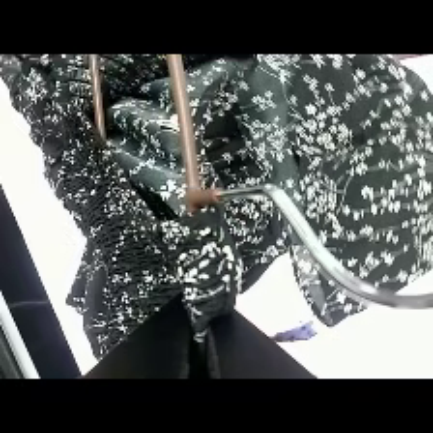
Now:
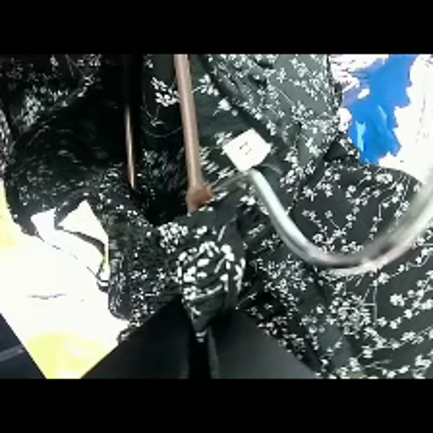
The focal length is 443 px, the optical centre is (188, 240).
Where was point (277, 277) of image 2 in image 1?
[256, 138]
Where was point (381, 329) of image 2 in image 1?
[342, 218]
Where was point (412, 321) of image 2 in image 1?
[373, 218]
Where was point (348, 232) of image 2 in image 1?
[342, 112]
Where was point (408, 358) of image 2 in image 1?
[357, 252]
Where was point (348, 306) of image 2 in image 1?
[318, 187]
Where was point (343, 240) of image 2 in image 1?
[333, 118]
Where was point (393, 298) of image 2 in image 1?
[363, 190]
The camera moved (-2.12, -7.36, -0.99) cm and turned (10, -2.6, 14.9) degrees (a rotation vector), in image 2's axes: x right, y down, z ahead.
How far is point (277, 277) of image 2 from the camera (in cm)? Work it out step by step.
Match in image 1: (256, 138)
Lens distortion: small
With the camera's turn undone = (256, 138) rotated by (-10, 2.6, -14.9) degrees = (256, 200)
Parallax in y = 200 - 277 = -77 px
Pixels from centre = 200 - 240 = -40 px
Depth = (focal length * move down - pixels from centre * move ahead) / parallax = (443 * (-7.36) - (-40) * (-0.99)) / (-77) = (-3260.48 - 39.6) / (-77) = -3300.08 / (-77) = 42.9 cm
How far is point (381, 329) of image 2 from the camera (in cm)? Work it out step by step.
Match in image 1: (342, 218)
Lens distortion: small
With the camera's turn undone = (342, 218) rotated by (-10, 2.6, -14.9) degrees = (364, 253)
Parallax in y = 253 - 329 = -76 px
Pixels from centre = 253 - 240 = 13 px
Depth = (focal length * move down - pixels from centre * move ahead) / parallax = (443 * (-7.36) - 13 * (-0.99)) / (-76) = (-3260.48 - (-12.87)) / (-76) = -3247.61 / (-76) = 42.7 cm
